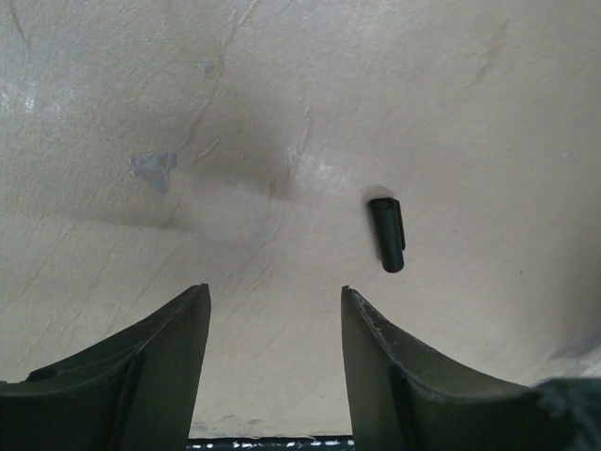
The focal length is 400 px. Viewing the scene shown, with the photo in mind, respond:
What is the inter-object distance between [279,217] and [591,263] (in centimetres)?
21.1

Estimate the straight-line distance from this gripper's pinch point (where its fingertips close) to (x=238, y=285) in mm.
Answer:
48

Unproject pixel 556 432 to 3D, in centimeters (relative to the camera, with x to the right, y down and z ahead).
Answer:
(2.2, 1.8, 3.4)

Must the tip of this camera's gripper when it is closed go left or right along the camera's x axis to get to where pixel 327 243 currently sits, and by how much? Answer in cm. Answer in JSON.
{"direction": "right", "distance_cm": 2.3}

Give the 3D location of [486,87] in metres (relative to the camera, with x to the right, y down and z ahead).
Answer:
(0.077, -0.056, 0.166)

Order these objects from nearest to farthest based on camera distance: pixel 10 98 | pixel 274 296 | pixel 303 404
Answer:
1. pixel 10 98
2. pixel 274 296
3. pixel 303 404

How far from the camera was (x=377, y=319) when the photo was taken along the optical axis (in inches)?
4.31

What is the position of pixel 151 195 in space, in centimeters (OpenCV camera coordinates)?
(-5.8, -1.1, 15.5)

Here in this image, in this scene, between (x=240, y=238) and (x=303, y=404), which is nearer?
(x=240, y=238)

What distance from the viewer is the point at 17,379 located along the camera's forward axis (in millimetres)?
191

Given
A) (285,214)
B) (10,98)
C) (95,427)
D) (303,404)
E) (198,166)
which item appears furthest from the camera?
(303,404)

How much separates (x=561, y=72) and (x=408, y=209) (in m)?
0.085

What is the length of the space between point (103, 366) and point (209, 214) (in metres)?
0.098

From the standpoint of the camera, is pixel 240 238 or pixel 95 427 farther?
pixel 240 238

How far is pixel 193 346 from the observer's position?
0.401ft

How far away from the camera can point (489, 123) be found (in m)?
0.177

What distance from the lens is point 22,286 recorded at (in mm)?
163

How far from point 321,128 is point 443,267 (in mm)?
113

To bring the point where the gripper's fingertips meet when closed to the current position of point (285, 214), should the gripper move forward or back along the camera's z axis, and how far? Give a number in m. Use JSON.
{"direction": "forward", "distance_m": 0.028}

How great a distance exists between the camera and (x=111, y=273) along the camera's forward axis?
0.559ft

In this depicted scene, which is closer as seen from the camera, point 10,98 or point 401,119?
point 10,98

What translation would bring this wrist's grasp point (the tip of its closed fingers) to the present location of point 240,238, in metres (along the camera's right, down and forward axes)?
(-0.016, -0.020, 0.029)

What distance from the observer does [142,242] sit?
0.545ft

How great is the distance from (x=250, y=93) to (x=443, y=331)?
194 mm

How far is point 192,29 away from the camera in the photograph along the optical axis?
0.418 ft

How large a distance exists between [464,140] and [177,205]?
0.413ft

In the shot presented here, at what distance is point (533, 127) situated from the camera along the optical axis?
0.184 m
